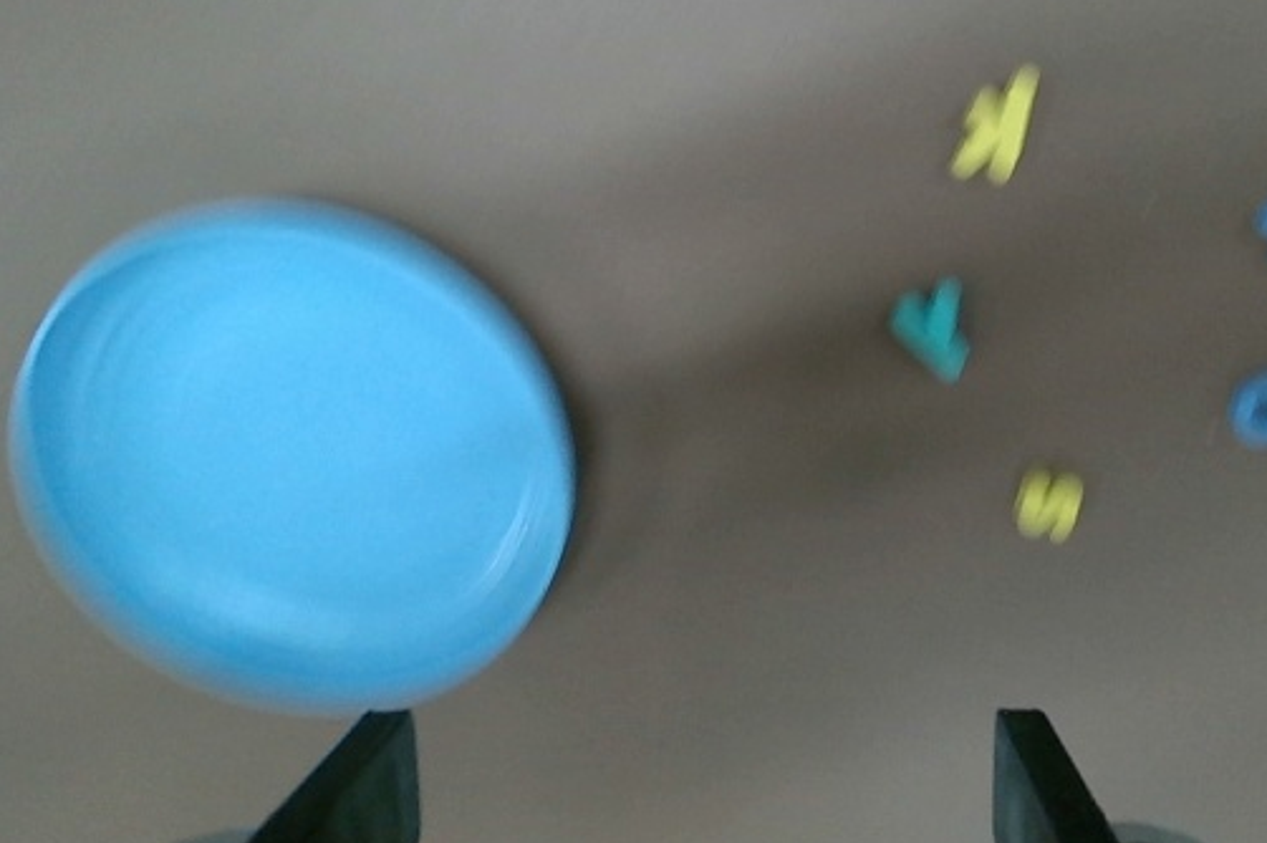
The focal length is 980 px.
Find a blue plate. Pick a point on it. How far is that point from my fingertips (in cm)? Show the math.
Where the fingertips would meet: pixel (708, 731), depth ≈ 16.4 cm
Blue plate: pixel (294, 470), depth ≈ 37.5 cm
Forward = object depth - fingertip depth = 37.5 - 16.4 = 21.1 cm
Right of the fingertips ≈ -17.3 cm
Down from the fingertips ≈ -2.0 cm
Total distance = √(forward² + right² + down²) = √(21.1² + (-17.3)² + (-2.0)²) = 27.4 cm
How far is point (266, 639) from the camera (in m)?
0.392
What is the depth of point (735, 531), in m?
0.400
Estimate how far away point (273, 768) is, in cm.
42.9
